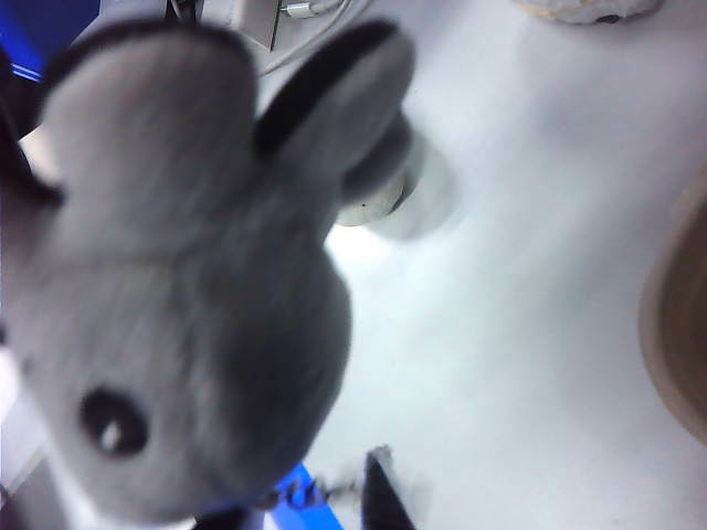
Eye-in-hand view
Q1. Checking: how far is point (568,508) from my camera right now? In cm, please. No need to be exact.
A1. 21 centimetres

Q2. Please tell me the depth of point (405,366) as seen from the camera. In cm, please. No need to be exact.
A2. 26 centimetres

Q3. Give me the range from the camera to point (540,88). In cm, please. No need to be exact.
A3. 23 centimetres

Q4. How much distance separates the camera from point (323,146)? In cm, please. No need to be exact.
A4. 6 centimetres

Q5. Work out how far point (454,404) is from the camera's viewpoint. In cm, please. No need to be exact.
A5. 24 centimetres

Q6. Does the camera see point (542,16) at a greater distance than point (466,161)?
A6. No

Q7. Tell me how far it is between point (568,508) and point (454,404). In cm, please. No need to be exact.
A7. 6 centimetres

